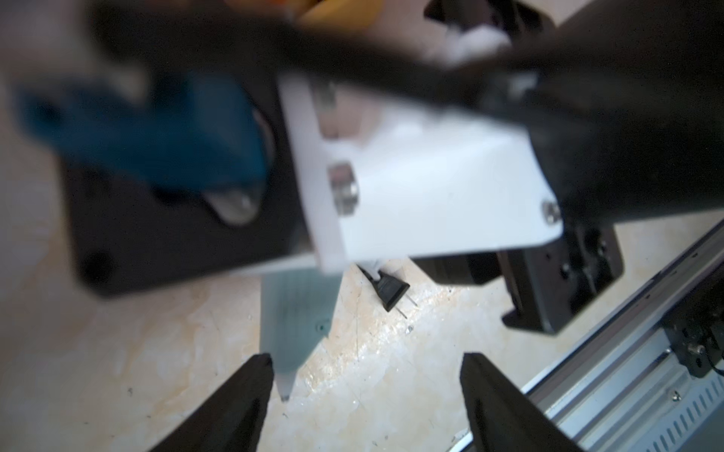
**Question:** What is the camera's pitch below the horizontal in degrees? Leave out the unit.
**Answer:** 80

